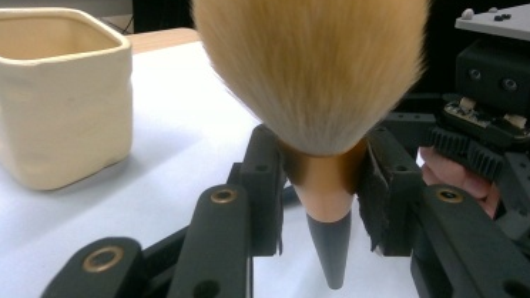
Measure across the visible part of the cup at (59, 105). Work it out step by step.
Actual size ≈ 13.6 cm
Edges: (59, 9), (59, 187)
Size in the image = 187 − 9 = 178 px
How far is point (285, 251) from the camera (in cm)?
24.5
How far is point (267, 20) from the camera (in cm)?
5.7
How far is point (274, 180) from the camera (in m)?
0.08
